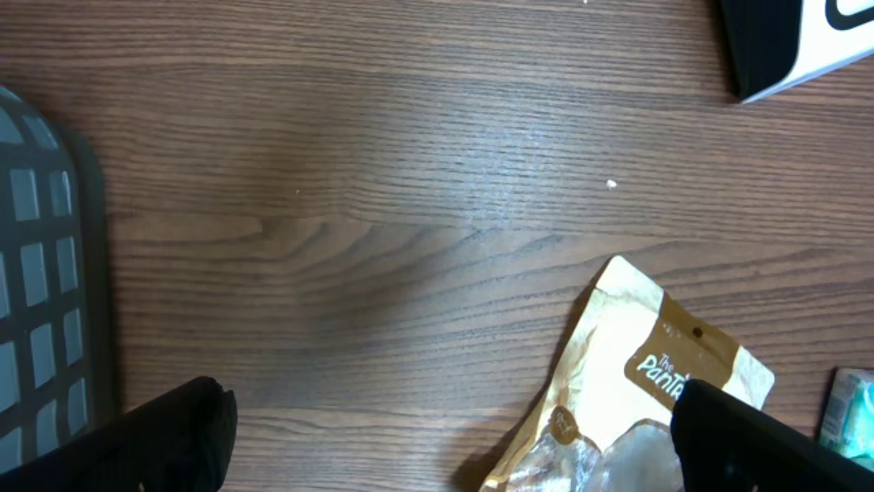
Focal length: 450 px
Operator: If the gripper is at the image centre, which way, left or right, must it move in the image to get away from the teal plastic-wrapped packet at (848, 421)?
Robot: Left
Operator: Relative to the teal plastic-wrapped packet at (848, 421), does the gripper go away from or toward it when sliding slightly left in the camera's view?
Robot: Away from
